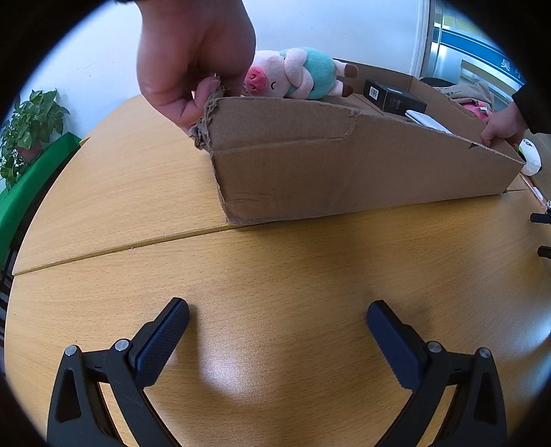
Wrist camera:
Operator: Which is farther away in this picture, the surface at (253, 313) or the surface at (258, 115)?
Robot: The surface at (253, 313) is further.
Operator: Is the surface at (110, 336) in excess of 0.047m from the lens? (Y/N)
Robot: Y.
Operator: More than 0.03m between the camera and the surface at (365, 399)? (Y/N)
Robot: Y.
